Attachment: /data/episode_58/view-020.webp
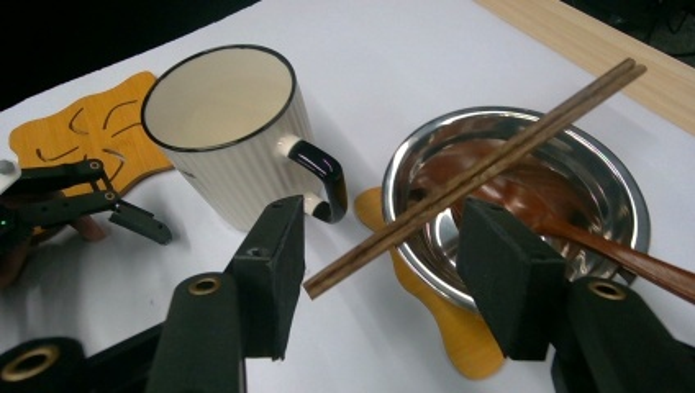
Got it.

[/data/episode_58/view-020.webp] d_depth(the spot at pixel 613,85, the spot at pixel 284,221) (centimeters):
13.5
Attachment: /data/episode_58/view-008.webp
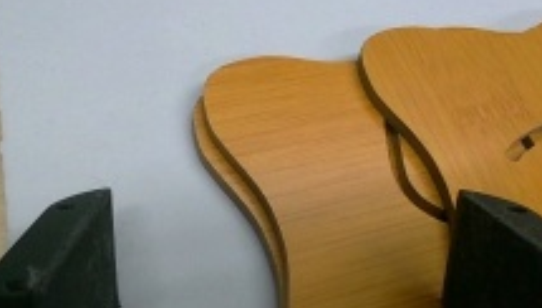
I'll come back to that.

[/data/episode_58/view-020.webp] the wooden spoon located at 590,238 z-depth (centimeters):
18.0
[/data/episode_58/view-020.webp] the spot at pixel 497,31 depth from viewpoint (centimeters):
35.2
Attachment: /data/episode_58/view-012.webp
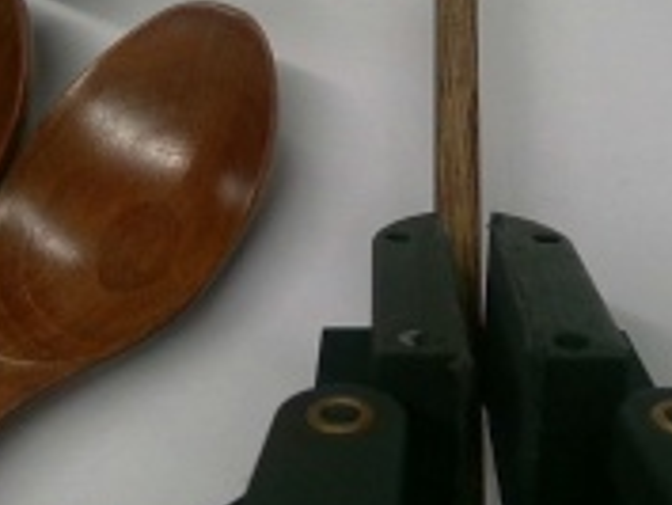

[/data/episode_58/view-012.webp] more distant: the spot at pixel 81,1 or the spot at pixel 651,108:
spot at pixel 81,1
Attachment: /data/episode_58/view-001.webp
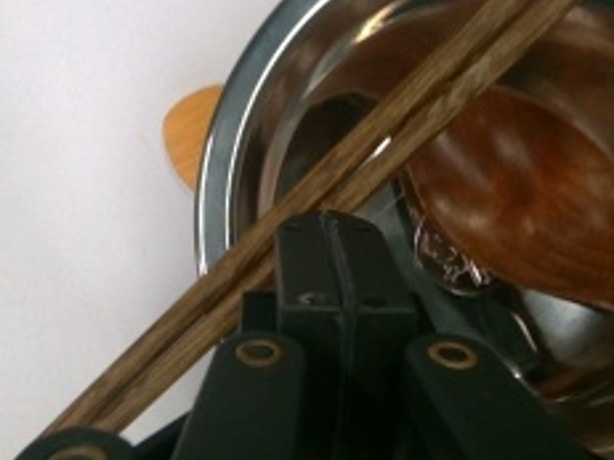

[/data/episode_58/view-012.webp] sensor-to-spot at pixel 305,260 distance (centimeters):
13.8
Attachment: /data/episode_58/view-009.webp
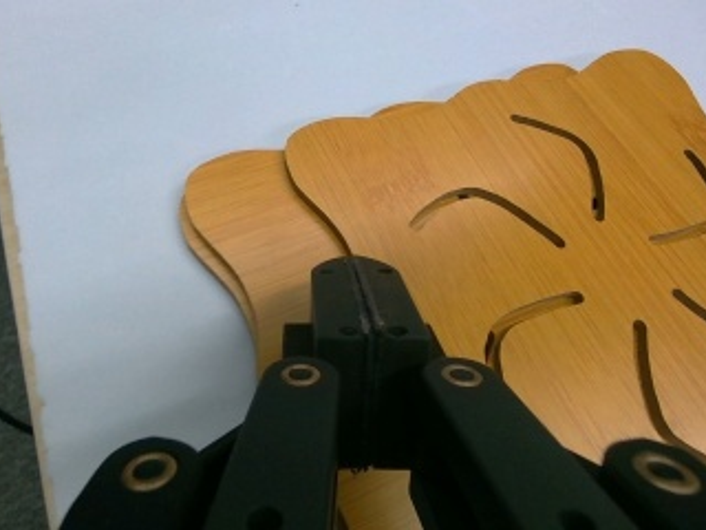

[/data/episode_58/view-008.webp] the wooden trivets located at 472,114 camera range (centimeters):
13.2
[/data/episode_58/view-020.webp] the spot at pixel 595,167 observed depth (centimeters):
20.6
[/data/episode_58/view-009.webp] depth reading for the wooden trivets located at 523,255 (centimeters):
12.8
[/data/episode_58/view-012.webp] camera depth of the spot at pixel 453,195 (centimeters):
10.4
